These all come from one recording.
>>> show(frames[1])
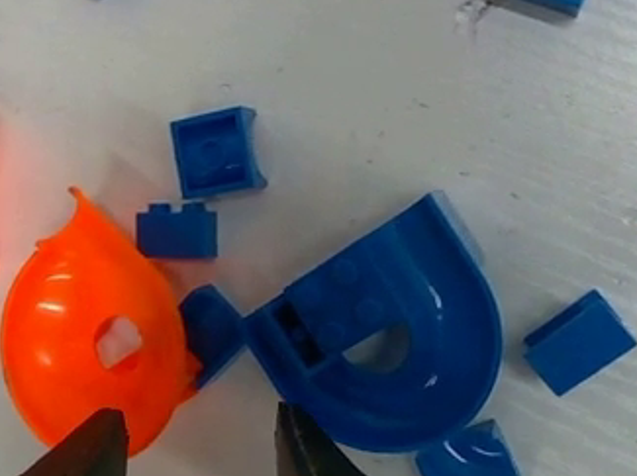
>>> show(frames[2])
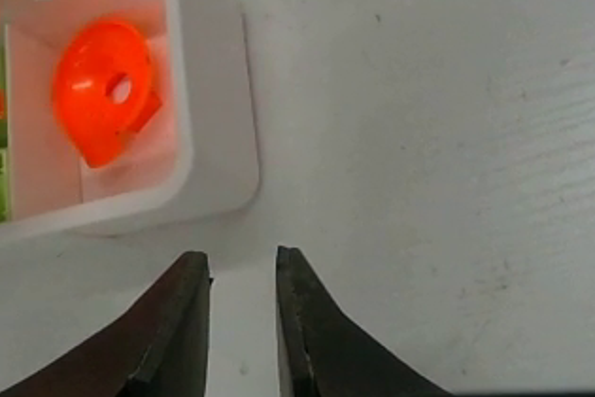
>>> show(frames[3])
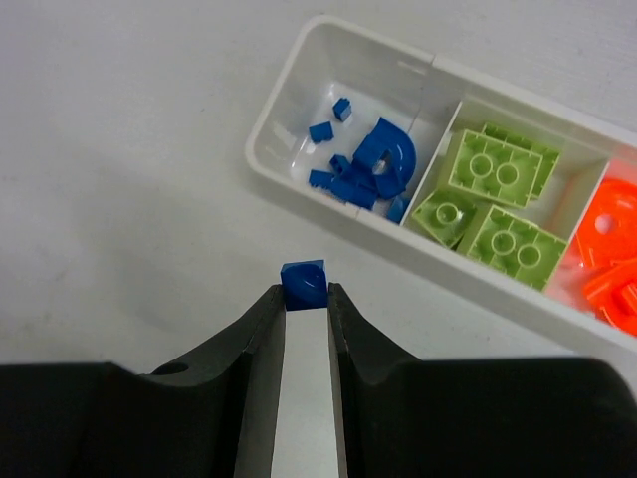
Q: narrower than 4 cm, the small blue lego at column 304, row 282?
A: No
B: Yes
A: B
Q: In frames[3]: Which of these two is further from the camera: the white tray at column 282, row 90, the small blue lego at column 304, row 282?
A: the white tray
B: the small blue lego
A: A
